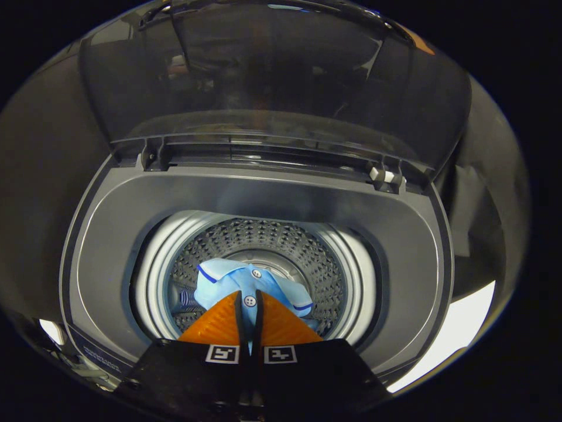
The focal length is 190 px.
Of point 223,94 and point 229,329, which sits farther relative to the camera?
point 223,94

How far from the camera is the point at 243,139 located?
0.530 ft

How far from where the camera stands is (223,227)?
22.5cm

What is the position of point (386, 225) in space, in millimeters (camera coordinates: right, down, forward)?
(113, 16, 182)

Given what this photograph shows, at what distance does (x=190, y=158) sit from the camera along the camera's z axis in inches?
6.90

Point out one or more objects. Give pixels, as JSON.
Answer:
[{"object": "washing machine", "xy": [108, 246]}, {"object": "transparent lid", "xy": [272, 76]}, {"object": "perforated steel drum", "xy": [284, 240]}, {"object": "light blue garment", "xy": [249, 287]}]

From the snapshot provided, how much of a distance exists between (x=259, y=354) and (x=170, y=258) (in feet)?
0.60

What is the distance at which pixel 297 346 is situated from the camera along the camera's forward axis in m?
0.06

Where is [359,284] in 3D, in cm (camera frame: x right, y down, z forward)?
(9.6, 9.7, 19.9)

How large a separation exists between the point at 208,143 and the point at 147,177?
7.1 centimetres

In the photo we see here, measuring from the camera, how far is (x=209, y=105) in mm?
129

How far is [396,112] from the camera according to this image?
0.12 meters

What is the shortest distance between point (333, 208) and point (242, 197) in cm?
9.0

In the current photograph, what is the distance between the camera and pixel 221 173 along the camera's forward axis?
0.16 m

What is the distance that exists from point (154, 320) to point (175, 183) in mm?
178

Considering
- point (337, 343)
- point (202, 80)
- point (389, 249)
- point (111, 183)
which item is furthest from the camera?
point (389, 249)

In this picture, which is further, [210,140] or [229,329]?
[210,140]

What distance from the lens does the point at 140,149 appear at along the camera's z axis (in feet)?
0.51
